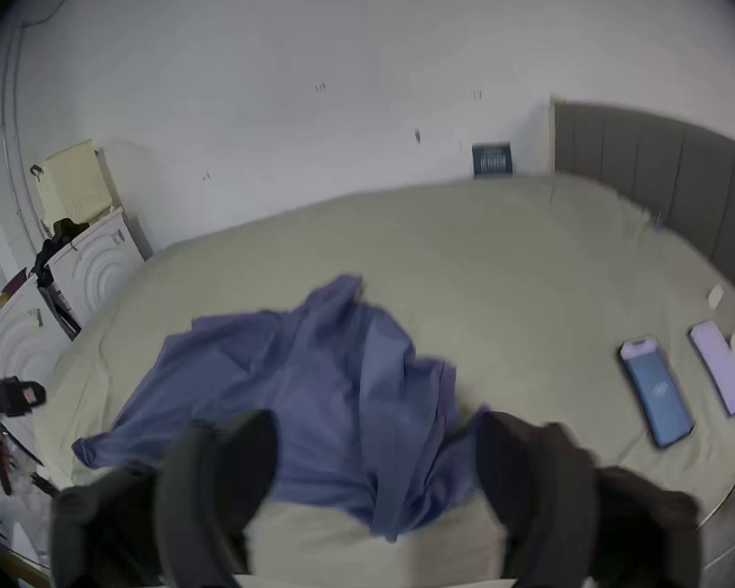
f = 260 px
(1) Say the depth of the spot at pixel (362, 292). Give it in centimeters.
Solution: ~44.5 centimeters
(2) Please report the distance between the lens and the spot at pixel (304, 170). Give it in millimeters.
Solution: ~1031 millimeters
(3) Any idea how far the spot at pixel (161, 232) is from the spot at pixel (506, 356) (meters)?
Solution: ~1.710 meters
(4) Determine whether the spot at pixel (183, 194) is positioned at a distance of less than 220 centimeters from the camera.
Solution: yes
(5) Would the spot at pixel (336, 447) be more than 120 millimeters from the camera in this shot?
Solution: yes
